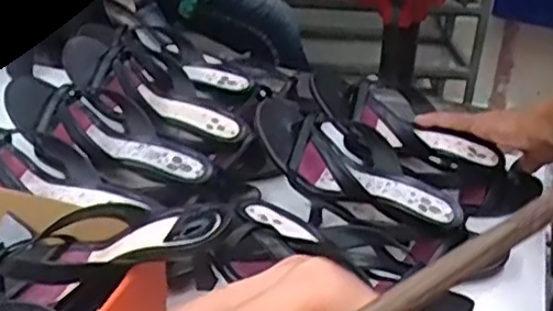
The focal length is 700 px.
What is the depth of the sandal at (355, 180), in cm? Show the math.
Endpoints: (256, 107), (463, 223)
True size: about 24.5 cm
Size in pixels = sqrt((463 - 256)^2 + (223 - 107)^2) = 237 px
Depth = focal length * true size / size in pixels = 700 * 24.5 / 237 = 72.4 cm
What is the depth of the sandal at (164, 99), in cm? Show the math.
Endpoints: (65, 45), (245, 137)
True size: about 23.8 cm
Size in pixels = sqrt((245 - 65)^2 + (137 - 45)^2) = 202 px
Depth = focal length * true size / size in pixels = 700 * 23.8 / 202 = 82.5 cm
